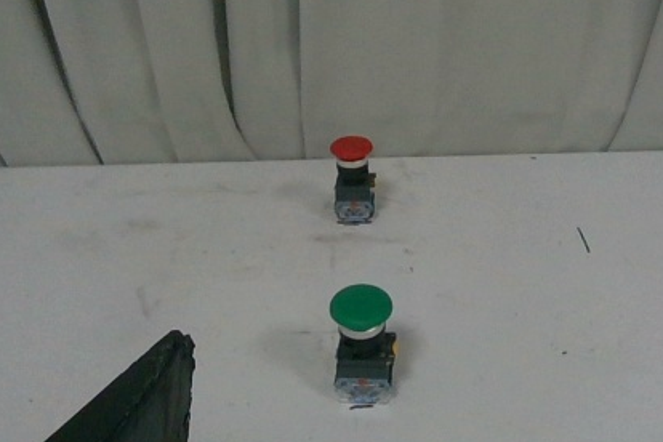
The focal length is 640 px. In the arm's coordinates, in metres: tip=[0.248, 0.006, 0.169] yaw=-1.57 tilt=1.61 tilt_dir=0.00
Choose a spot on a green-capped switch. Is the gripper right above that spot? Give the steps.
Green-capped switch: pixel (361, 345)
Where the gripper would land: below the picture
Gap right in the picture: about -0.022 m
Gap up in the picture: about 0.218 m
Picture right, in the arm's axes = (cos(yaw), sin(yaw)) = (cos(-1.57), sin(-1.57)) = (0.001, -1.000)
Picture up, in the arm's axes = (-sin(yaw), cos(yaw)) = (1.000, 0.001)
Move = gap right * picture right + gap up * picture up = -0.022 * (0.001, -1.000) + 0.218 * (1.000, 0.001) = (0.218, 0.022) m
Goal = tip + move = (0.248, 0.006) + (0.218, 0.022) = (0.466, 0.028) m
Distance to move = sqrt(0.218^2 + 0.022^2) = 0.219 m
Lined up (within 0.02 m)? 0.219 >= 0.02, so no
